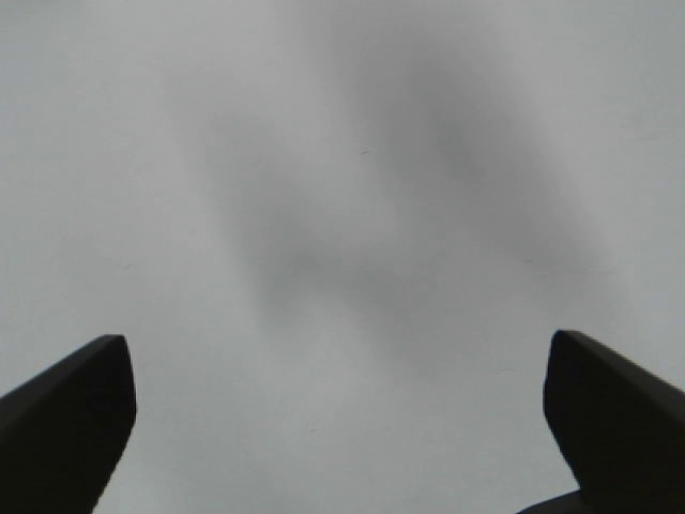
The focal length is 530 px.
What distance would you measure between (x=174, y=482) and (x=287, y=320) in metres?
0.10

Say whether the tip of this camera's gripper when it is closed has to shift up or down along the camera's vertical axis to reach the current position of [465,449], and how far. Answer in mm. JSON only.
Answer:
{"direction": "down", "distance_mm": 71}

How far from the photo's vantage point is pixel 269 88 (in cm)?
27.0

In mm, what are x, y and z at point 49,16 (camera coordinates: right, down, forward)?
(-154, -115, 283)

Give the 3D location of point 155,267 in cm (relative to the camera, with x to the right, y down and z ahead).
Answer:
(-9.3, 1.7, 26.8)

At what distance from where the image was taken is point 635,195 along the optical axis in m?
0.25

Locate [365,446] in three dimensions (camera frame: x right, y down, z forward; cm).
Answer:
(1.2, 10.4, 26.0)

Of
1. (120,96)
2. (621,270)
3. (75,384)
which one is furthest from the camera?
(120,96)

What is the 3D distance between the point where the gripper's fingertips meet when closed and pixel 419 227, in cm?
14.5

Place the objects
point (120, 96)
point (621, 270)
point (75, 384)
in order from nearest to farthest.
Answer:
point (75, 384)
point (621, 270)
point (120, 96)

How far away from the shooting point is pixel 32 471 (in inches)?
3.28

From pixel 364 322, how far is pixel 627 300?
12.5cm

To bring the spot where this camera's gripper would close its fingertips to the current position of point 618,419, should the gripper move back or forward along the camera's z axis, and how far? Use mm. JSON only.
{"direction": "back", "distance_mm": 26}

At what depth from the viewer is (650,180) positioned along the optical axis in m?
0.25

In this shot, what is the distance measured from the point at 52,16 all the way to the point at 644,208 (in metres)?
0.32

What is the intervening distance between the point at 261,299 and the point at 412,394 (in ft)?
0.29

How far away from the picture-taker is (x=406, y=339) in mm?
256

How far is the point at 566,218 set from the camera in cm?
25.1

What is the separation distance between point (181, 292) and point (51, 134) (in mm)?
106

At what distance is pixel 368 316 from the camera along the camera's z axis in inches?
10.15

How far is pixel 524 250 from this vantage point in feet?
0.82

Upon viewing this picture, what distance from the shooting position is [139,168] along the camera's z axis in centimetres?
26.9

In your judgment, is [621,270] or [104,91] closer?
[621,270]

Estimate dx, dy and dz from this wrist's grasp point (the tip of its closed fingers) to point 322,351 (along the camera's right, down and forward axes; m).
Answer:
(-0.009, 0.026, 0.140)

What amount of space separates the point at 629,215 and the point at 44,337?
29.7cm

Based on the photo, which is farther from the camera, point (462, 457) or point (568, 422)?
point (462, 457)
